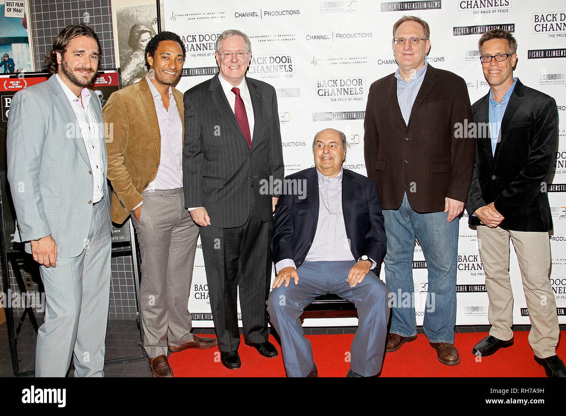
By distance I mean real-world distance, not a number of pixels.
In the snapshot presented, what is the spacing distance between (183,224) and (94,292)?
0.83 metres

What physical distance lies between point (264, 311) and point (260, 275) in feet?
0.99

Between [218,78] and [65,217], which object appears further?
[218,78]

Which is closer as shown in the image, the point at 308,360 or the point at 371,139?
the point at 308,360

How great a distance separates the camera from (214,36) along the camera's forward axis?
366 cm

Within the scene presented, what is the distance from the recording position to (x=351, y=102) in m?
3.68

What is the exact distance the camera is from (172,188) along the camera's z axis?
10.4 ft

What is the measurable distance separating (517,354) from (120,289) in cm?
368

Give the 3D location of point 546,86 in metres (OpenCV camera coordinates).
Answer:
(2.27, -1.05, 3.53)

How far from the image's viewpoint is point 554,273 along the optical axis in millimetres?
3693

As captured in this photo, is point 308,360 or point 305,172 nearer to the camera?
point 308,360

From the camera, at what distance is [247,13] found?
3.62 m

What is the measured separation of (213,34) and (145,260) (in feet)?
6.77

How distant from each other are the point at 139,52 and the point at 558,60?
3749mm

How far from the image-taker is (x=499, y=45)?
10.0 ft

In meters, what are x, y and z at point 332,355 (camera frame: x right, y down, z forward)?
(0.41, 1.20, 3.34)

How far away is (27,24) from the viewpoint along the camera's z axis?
4.05 m

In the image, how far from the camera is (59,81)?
258 centimetres

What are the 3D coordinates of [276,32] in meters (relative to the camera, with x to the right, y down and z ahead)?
(-0.06, -1.56, 3.63)

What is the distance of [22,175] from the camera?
235 centimetres

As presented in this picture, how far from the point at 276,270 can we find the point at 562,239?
8.63ft
